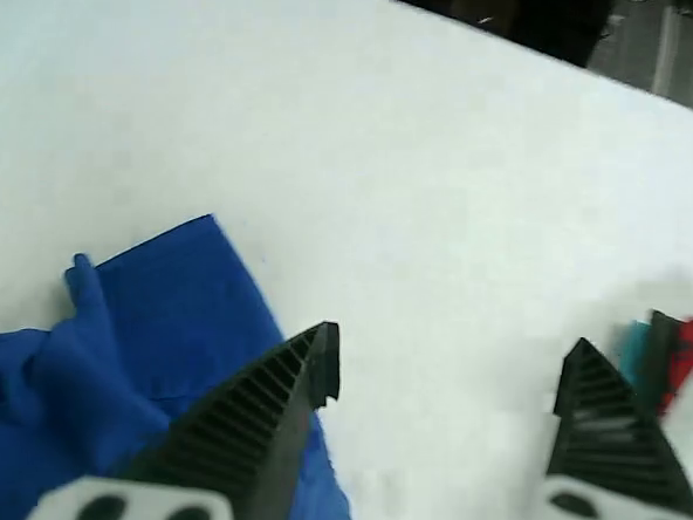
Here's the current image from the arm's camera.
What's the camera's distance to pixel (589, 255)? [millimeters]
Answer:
302 millimeters from the camera.
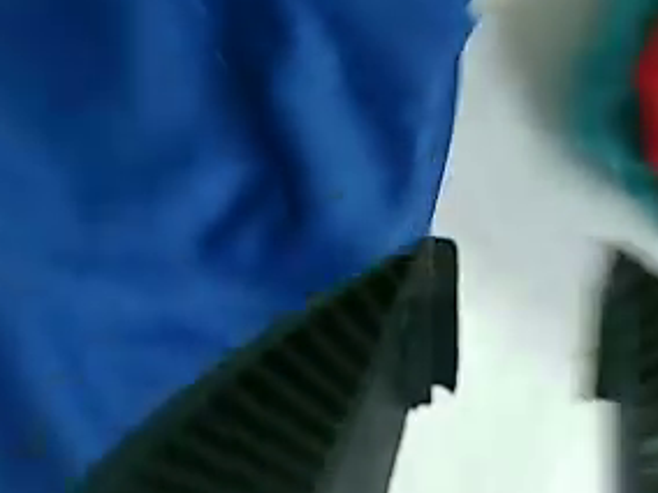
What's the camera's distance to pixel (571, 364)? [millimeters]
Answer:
252 millimeters from the camera.
